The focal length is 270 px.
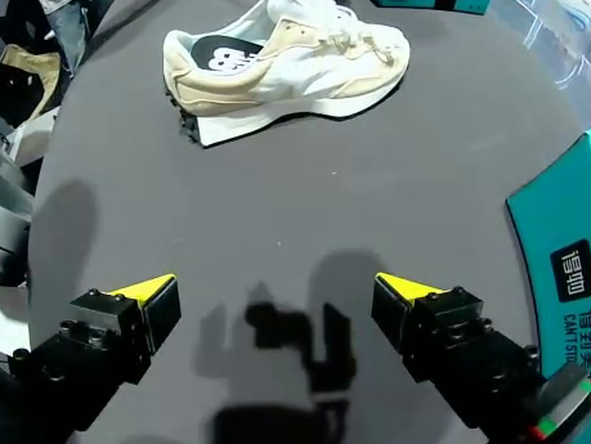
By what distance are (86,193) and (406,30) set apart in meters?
0.539

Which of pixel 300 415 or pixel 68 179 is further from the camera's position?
pixel 68 179

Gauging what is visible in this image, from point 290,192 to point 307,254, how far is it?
62 millimetres

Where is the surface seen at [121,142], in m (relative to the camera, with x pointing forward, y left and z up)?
(0.288, 0.223, 0.096)

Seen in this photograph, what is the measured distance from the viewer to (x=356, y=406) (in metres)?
0.200

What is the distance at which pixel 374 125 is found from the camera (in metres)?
0.284

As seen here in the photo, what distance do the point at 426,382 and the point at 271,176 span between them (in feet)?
0.842

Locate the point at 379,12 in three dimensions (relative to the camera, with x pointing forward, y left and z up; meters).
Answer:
(0.362, -0.159, 0.362)

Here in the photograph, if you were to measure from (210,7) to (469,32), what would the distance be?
51.3 centimetres

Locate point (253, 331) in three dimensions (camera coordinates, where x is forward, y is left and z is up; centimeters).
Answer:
(22.4, 3.5, -9.7)

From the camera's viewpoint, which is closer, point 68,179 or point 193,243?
point 193,243

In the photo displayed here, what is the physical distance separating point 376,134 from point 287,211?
131mm

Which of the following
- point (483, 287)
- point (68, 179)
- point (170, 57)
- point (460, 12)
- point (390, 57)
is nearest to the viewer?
point (170, 57)

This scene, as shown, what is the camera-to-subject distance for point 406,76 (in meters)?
0.309

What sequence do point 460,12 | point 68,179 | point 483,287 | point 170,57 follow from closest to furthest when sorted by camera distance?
point 170,57, point 483,287, point 68,179, point 460,12

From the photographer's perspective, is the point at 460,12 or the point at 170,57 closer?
the point at 170,57

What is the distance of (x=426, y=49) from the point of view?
0.329 m

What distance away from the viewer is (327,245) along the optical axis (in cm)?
24.6

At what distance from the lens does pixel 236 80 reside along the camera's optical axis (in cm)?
21.1

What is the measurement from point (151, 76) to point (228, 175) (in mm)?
228

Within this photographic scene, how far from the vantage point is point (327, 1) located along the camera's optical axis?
195 mm

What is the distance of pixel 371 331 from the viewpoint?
221mm

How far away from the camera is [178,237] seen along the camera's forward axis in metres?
0.250
